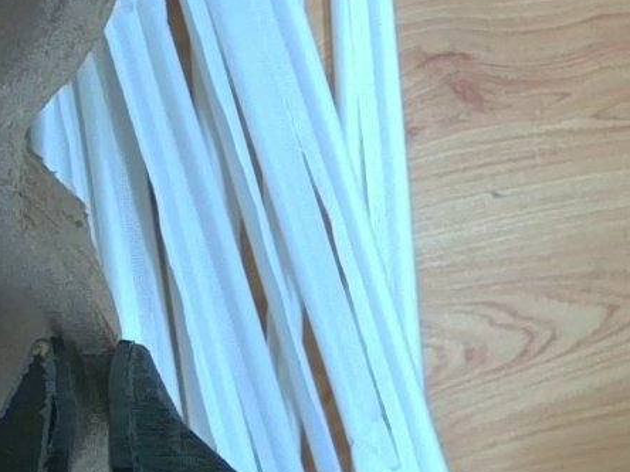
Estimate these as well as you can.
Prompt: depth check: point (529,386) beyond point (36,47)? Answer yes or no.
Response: Yes

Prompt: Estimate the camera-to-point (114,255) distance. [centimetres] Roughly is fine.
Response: 25 cm

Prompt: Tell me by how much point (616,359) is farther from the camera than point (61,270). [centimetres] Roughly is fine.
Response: 18 cm

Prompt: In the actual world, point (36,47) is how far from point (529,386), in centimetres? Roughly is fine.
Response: 22 cm

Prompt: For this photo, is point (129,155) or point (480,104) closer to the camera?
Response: Point (129,155)

